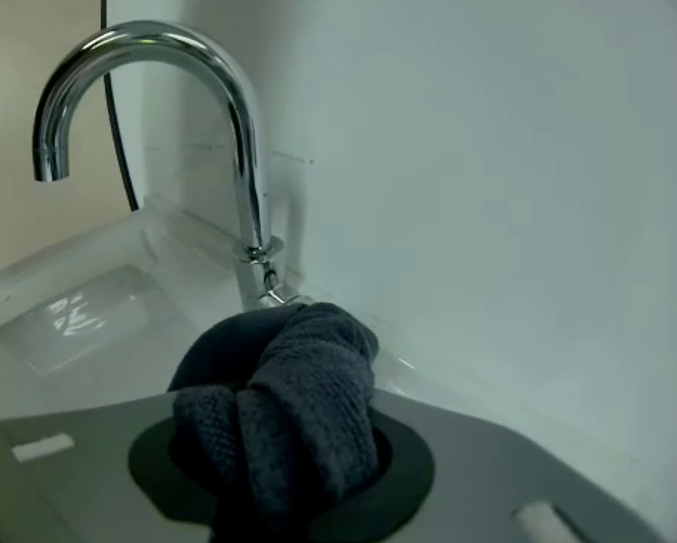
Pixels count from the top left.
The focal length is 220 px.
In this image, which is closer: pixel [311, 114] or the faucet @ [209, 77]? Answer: the faucet @ [209, 77]
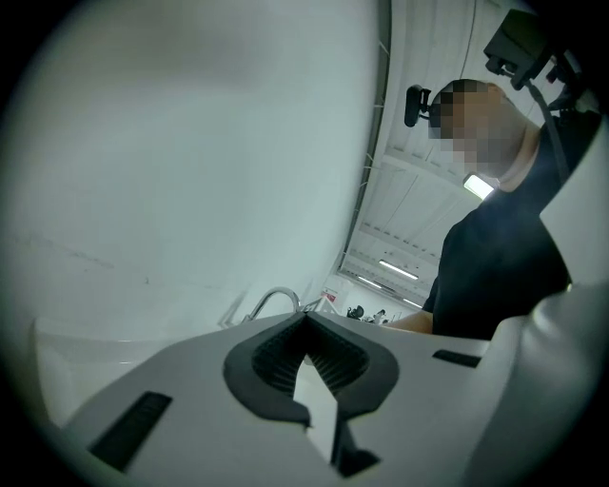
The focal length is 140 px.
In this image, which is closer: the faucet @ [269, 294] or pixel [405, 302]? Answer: the faucet @ [269, 294]
